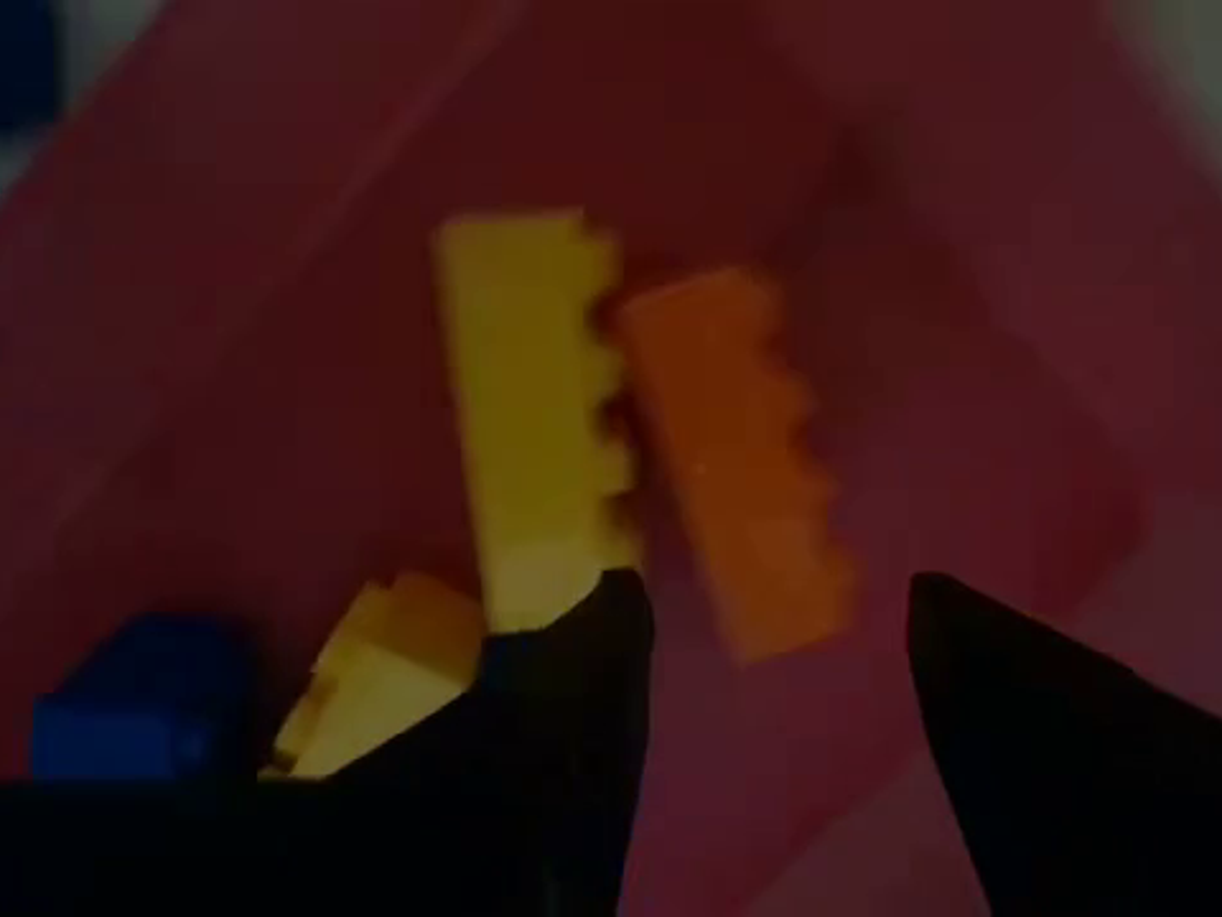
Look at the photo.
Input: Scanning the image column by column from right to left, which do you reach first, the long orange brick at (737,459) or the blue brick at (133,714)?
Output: the long orange brick
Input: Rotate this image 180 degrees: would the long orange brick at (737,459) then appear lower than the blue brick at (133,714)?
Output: yes
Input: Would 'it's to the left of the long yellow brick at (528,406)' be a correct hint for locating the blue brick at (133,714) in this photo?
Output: yes
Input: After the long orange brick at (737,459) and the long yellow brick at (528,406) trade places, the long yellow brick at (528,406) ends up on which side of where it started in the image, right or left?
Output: right
